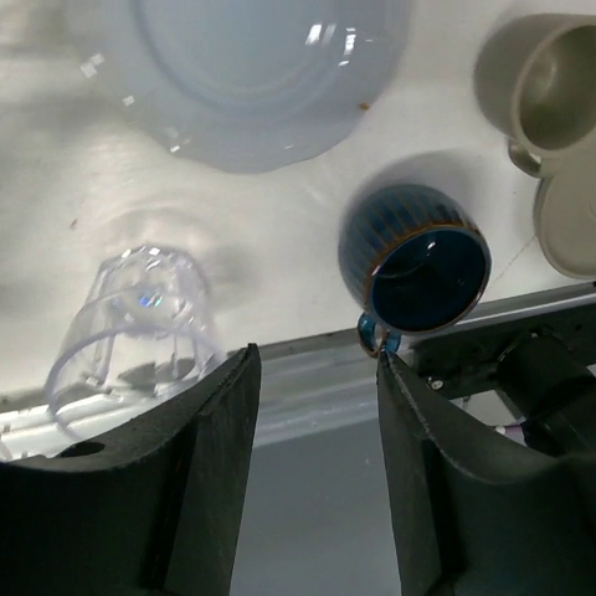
### Nudge the blue cup at (415, 255) a little rightward in the picture: are the beige cup at (553, 71) and the blue cup at (415, 255) then further apart or closer together?
Closer together.

### Imagine arms parked at each side of the frame. Which arm, left or right, would need to stretch more to reach the blue cup at (415, 255)?
Left.

